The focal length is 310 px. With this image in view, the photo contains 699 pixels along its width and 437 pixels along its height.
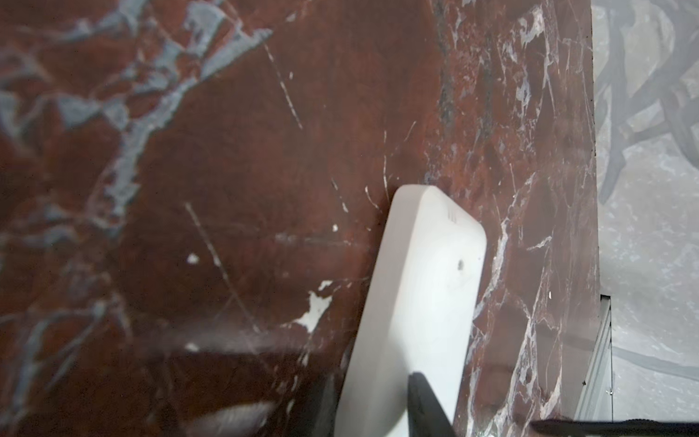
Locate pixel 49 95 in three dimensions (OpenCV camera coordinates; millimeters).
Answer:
(-51, -20, 57)

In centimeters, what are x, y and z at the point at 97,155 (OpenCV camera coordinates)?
(-4.6, -1.1, 6.1)

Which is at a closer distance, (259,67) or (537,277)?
(259,67)

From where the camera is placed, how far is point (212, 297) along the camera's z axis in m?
0.076

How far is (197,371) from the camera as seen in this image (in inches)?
2.95

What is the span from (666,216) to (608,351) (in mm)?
213

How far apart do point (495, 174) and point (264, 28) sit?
143 mm

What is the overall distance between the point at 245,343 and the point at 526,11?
9.32 inches

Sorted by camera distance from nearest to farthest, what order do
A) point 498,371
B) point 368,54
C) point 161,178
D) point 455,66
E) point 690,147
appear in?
point 161,178 → point 368,54 → point 455,66 → point 498,371 → point 690,147

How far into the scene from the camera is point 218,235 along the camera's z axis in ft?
0.250

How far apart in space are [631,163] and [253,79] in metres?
0.488

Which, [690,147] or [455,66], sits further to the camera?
[690,147]

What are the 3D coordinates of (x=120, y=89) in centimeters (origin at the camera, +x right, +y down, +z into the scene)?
(-4.3, -2.3, 6.3)

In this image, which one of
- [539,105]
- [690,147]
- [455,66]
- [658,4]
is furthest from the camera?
[690,147]

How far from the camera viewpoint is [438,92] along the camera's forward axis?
0.132 m

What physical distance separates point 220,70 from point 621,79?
0.471 m

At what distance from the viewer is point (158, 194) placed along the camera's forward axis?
0.068 m

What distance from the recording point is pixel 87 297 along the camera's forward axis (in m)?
0.062

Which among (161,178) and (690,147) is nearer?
(161,178)

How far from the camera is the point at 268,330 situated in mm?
86

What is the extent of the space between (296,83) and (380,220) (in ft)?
0.166

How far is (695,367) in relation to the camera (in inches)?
16.33

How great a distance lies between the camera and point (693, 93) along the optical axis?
0.317 meters
